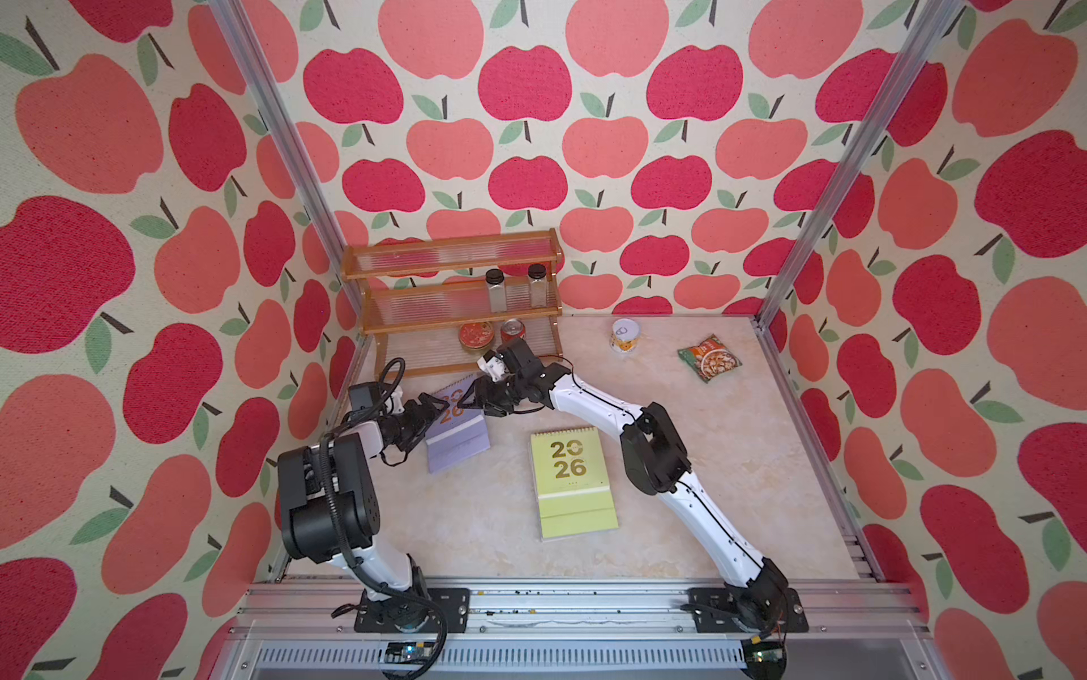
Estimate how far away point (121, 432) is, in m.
0.54
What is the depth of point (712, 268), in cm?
114.9
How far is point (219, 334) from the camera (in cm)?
69.8
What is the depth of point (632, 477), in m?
0.68
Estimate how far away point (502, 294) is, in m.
0.98
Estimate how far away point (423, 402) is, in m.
0.88
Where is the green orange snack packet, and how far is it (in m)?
(708, 359), 1.093 m
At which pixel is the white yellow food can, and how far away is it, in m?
(625, 331), 1.113 m
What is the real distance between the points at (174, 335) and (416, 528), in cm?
53.3
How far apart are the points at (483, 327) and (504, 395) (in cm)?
31.2
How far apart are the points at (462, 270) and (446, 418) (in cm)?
42.4
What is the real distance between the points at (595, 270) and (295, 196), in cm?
74.2
